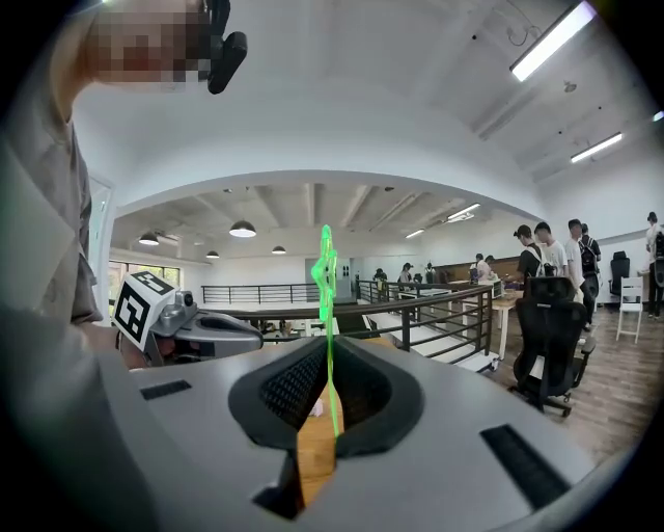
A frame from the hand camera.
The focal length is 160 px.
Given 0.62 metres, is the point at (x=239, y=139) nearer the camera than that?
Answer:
nope
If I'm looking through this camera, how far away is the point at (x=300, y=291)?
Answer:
6.56 metres
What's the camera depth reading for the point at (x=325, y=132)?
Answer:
1.25 metres
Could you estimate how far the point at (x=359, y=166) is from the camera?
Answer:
1.24 metres
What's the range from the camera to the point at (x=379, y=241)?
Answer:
6.61 metres
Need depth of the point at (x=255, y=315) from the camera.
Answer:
1.09 metres
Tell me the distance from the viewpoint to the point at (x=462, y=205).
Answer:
3.88 metres
